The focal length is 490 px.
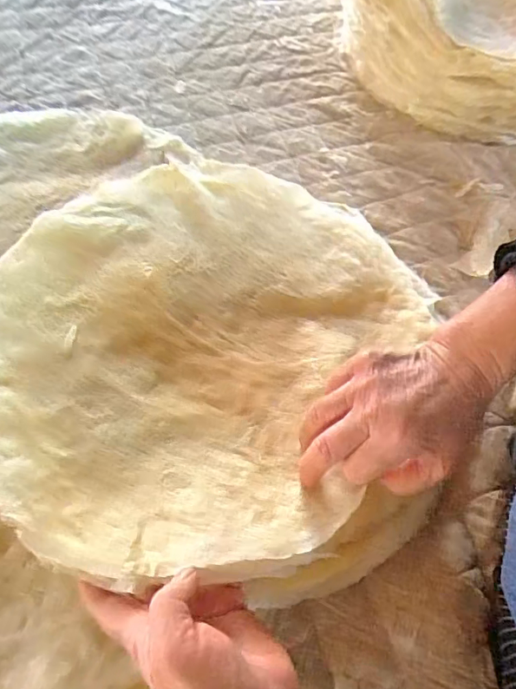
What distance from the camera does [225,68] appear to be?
0.628m

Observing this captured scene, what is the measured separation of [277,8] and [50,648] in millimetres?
769

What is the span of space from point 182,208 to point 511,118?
386 millimetres

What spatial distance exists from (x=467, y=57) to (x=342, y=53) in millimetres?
182

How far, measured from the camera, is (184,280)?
430 millimetres

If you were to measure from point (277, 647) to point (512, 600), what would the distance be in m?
0.136

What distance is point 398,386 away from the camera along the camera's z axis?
0.304 metres

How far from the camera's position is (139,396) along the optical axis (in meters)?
0.375

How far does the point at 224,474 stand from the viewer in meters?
0.341

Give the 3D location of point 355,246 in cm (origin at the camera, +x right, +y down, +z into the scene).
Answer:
(9.3, -9.2, 46.1)

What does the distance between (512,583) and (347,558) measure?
0.110 metres

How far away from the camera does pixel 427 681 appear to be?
1.011 ft

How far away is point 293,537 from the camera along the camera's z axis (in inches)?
12.24

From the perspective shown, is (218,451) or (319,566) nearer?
(319,566)

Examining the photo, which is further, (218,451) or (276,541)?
(218,451)

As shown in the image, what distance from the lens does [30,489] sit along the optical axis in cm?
32.0

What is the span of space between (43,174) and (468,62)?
460 mm

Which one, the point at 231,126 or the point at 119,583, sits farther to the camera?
the point at 231,126

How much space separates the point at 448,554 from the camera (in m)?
0.341

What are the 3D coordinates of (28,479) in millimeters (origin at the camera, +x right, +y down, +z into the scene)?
(-148, 88, 324)

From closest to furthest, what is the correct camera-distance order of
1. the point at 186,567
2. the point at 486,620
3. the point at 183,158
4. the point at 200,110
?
1. the point at 186,567
2. the point at 486,620
3. the point at 183,158
4. the point at 200,110

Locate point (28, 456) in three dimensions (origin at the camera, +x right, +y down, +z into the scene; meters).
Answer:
(-0.152, 0.075, 0.334)

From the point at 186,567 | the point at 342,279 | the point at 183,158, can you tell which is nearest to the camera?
the point at 186,567
